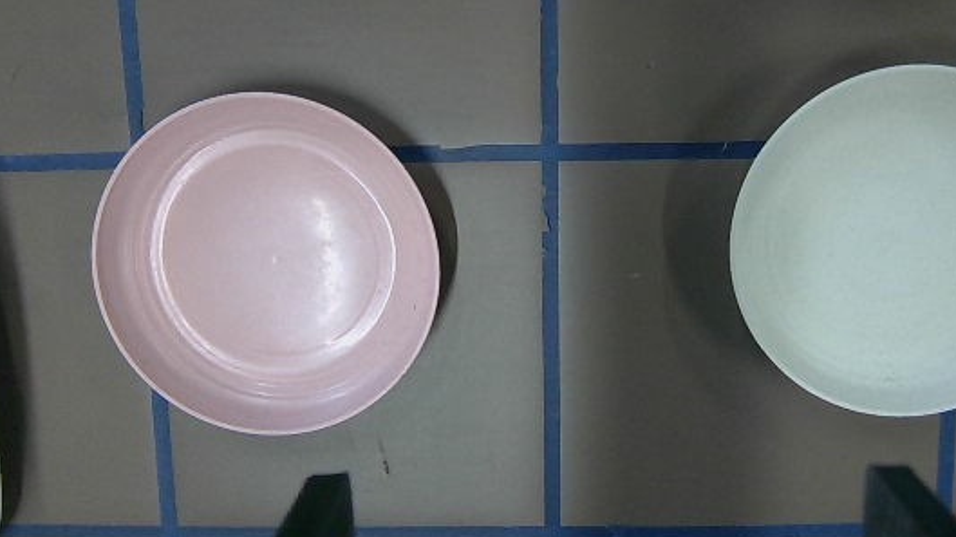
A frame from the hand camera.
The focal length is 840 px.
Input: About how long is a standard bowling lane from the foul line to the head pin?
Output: About 60 feet (18 meters).
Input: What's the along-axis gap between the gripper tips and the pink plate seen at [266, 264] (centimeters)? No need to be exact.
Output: 34
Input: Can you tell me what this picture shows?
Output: A pink plate and a pale green round dish sit on a grayish-brown surface marked with a grid of blue lines, with dark gripper tips at the bottom edge.
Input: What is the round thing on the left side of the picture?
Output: A pink plate.
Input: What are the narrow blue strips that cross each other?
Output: They look like strips of blue tape stuck to the surface.
